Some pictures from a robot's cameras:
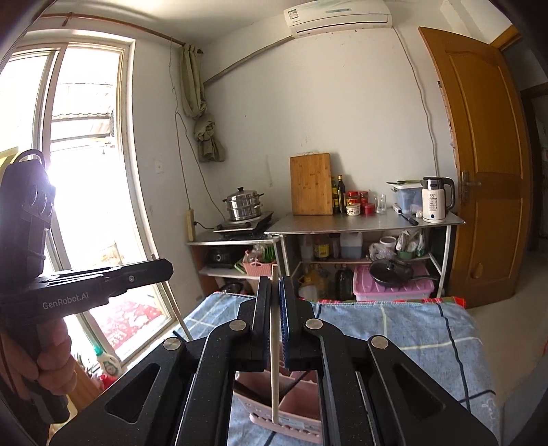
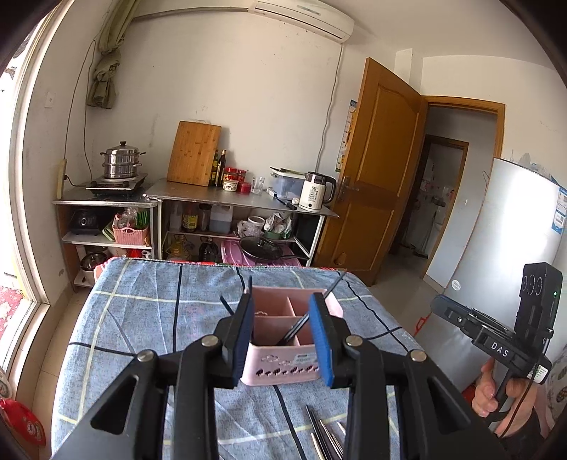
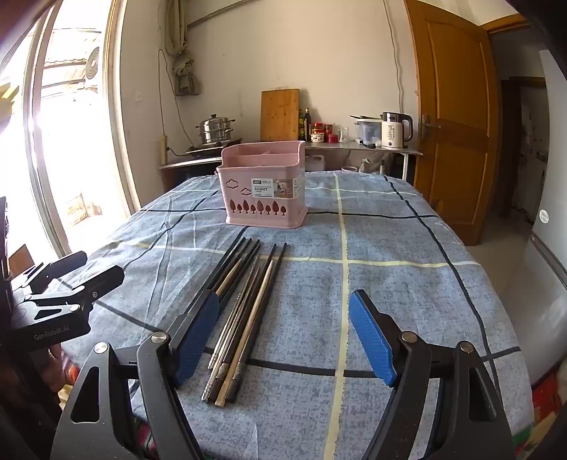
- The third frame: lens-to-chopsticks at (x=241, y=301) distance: 0.23 m
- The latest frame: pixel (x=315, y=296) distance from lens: 0.23 m
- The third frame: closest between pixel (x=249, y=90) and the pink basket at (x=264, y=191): the pink basket at (x=264, y=191)
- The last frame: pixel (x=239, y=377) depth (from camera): 0.15 m
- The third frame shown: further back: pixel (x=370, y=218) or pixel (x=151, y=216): pixel (x=151, y=216)
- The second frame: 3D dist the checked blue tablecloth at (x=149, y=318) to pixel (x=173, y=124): 1.39 m
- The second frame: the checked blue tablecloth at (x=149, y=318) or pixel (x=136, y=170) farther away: pixel (x=136, y=170)
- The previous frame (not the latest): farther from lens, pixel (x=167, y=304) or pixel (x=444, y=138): pixel (x=444, y=138)
